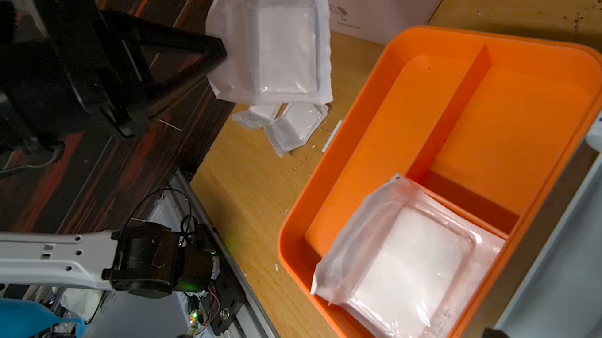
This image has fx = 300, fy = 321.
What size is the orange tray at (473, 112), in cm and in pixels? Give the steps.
Actual span: about 21.6 cm
Edges: (337, 334), (517, 37)
Span in the image = sqrt((517 - 337)^2 + (334 - 37)^2) = 347 px
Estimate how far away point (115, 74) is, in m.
0.187
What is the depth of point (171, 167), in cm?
71.1
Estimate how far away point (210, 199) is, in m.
0.589
